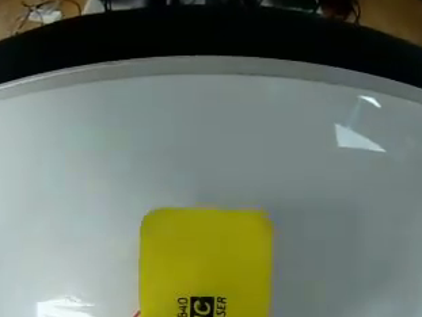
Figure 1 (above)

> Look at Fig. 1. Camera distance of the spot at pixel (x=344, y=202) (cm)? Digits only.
15
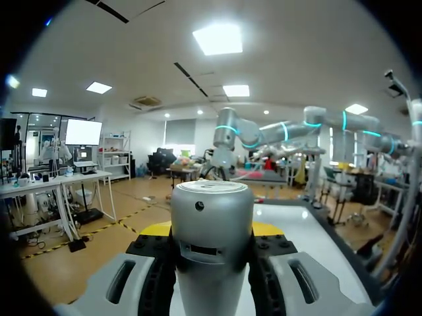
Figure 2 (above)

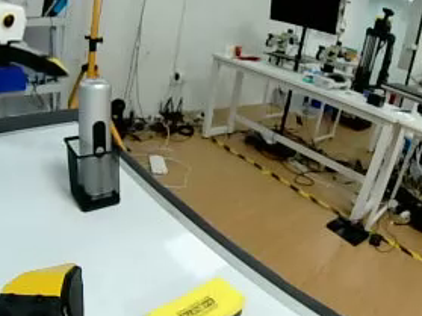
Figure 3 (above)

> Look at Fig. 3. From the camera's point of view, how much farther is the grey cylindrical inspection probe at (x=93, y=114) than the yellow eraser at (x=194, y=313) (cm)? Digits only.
12
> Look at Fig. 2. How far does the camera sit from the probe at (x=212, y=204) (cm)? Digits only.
7
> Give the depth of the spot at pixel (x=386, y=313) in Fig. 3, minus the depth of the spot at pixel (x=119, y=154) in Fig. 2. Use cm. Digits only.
-298
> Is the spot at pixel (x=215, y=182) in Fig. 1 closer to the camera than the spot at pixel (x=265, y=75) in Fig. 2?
yes
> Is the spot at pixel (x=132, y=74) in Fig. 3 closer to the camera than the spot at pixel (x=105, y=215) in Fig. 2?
no
